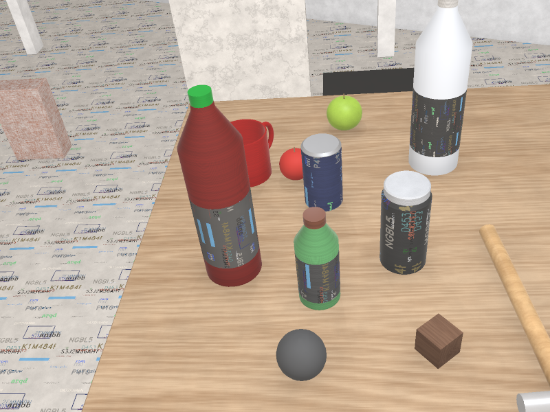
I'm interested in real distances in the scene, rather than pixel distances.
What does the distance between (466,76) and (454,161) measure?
16.4 cm

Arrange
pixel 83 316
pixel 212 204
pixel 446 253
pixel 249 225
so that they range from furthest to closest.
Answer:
pixel 83 316
pixel 446 253
pixel 249 225
pixel 212 204

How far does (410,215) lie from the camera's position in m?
0.79

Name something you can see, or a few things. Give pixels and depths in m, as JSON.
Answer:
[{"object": "can", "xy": [322, 171], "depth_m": 0.942}, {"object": "ball", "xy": [301, 354], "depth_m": 0.712}, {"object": "bottle", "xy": [219, 191], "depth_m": 0.772}]

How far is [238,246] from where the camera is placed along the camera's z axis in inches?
33.13

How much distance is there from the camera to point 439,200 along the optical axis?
99.6 centimetres

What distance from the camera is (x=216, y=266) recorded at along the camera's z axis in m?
0.87

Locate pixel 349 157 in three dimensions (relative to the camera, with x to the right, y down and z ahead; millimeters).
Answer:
(143, -93, 1118)

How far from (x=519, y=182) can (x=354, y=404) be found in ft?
1.72

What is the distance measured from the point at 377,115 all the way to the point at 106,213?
62.65 inches

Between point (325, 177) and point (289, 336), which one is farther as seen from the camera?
point (325, 177)

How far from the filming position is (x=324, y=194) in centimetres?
97.3

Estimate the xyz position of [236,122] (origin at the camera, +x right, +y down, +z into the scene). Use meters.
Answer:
(-0.071, -0.155, 1.085)

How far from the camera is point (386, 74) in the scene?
8.479 ft

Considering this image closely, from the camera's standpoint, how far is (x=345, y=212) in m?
1.00

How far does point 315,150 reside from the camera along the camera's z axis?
933 mm

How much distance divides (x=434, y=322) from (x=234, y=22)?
1920mm

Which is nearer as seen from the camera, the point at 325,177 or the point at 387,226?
the point at 387,226
